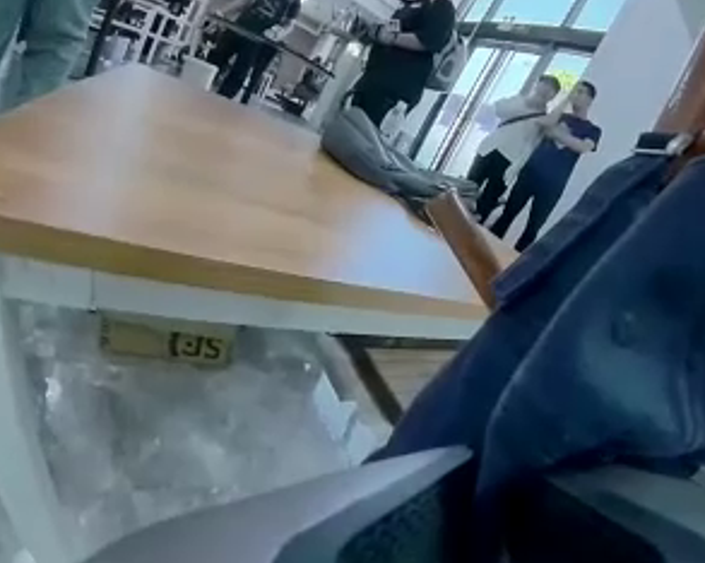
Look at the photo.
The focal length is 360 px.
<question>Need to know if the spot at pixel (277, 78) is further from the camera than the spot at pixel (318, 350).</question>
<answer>yes</answer>
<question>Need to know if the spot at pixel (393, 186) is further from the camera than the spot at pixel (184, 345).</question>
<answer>no</answer>
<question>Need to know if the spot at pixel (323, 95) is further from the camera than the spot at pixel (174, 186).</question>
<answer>yes</answer>
